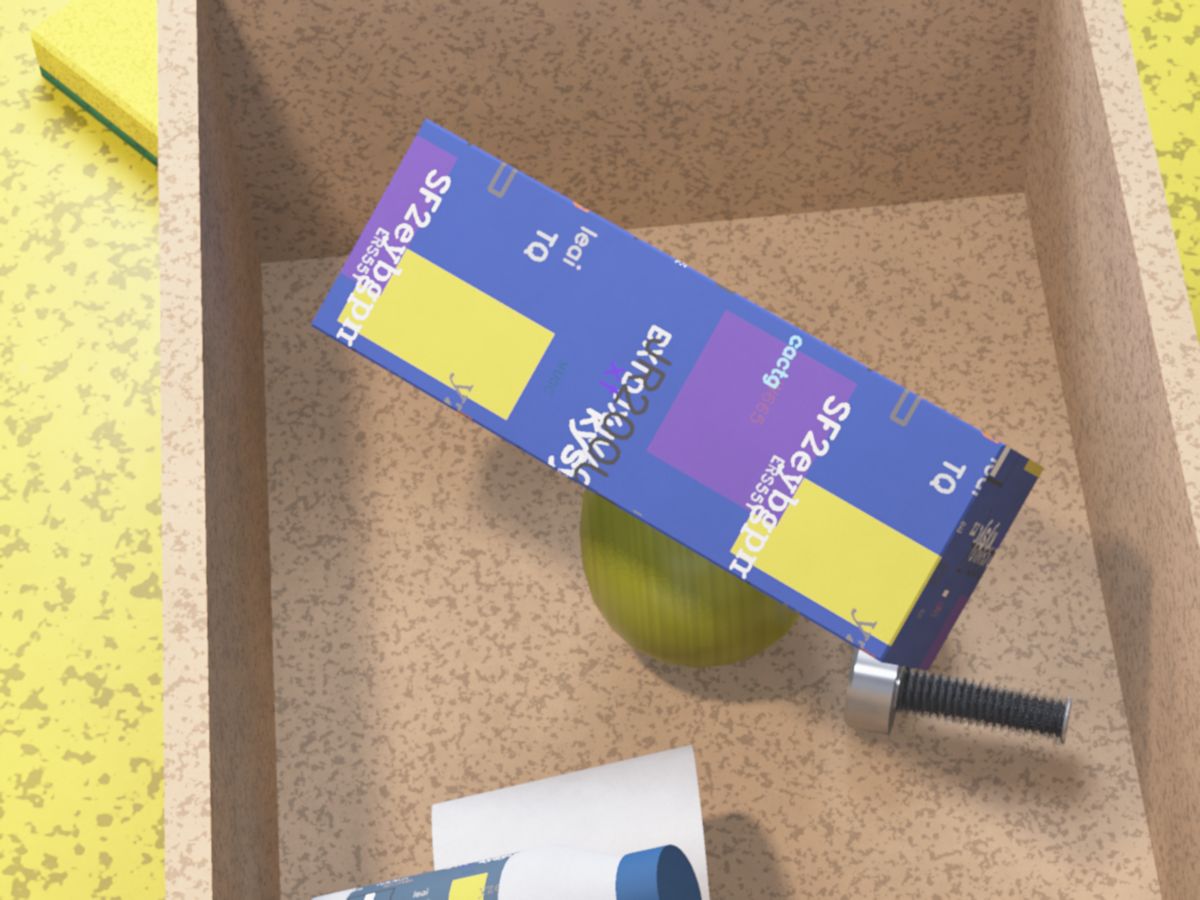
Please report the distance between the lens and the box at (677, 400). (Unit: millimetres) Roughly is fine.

I'd estimate 1006 mm.

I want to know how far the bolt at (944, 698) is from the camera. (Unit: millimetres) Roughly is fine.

The bolt at (944, 698) sits about 1108 mm away.

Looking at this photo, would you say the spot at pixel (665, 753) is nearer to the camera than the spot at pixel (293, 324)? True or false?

True

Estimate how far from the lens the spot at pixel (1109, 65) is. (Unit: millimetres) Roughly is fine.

About 1063 mm from the camera.

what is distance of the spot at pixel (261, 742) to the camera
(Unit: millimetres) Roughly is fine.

It's about 1085 mm away.

